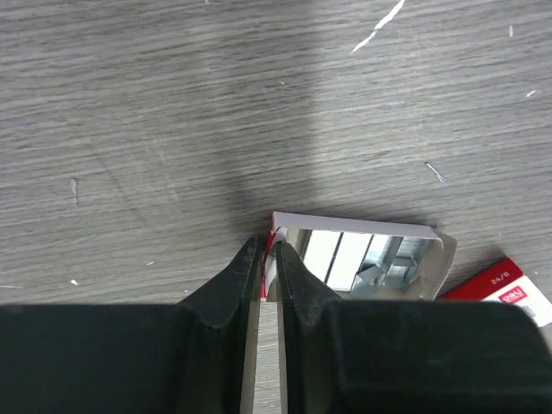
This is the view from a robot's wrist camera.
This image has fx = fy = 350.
Input: Which sits further from the lens, point (x=245, y=20) or point (x=210, y=194)?
Output: point (x=210, y=194)
Input: What is the depth value of point (x=302, y=185)? Measure in cm. Roughly is fine.
Output: about 14 cm
Input: Next, the distance between point (x=245, y=20) and point (x=210, y=194). Measure in cm. Roughly is fine.
Output: about 6 cm
Input: What's the front-to-back distance from point (x=287, y=4) to point (x=454, y=142), relative to the camera? Measure in cm. Roughly is fine.
Output: about 3 cm
Input: How much is the distance from point (x=287, y=4) to point (x=302, y=185)? Measure in cm. Roughly is fine.
Output: about 6 cm
Input: Point (x=238, y=163) and point (x=253, y=4): which one is nearer to the camera?
Output: point (x=253, y=4)
